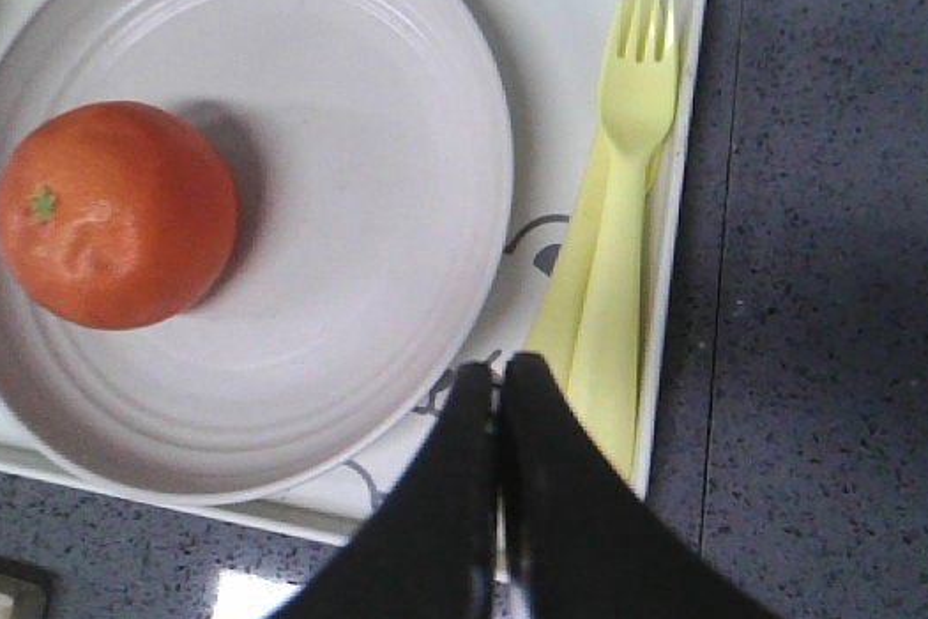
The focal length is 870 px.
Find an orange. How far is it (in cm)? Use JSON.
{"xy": [115, 200], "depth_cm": 25.1}
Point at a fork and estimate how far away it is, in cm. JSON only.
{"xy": [637, 92], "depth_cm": 28.0}
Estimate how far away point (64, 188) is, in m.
0.252
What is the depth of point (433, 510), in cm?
7.8
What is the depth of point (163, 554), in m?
0.290
